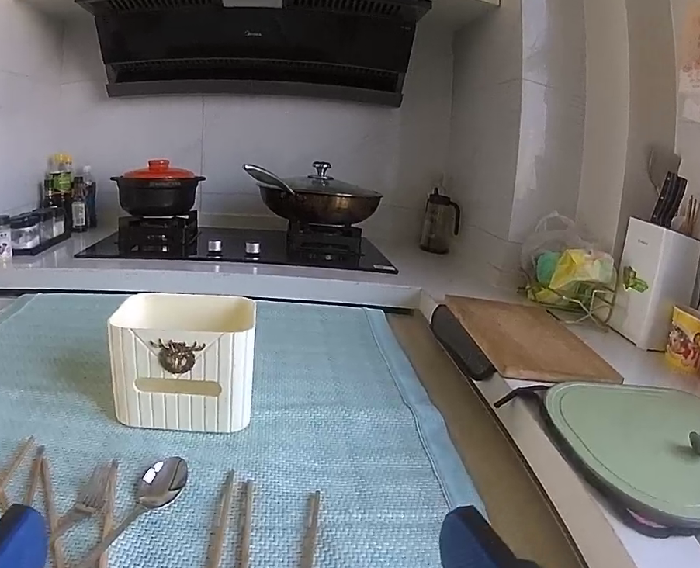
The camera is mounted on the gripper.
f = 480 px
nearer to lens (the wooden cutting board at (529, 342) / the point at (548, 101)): The wooden cutting board at (529, 342).
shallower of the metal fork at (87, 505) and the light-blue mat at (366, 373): The metal fork.
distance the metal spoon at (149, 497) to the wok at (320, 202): 83.2 centimeters.
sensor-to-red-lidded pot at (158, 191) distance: 109.0 centimeters.
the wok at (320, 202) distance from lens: 109.8 centimeters.
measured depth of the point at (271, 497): 41.1 centimeters.
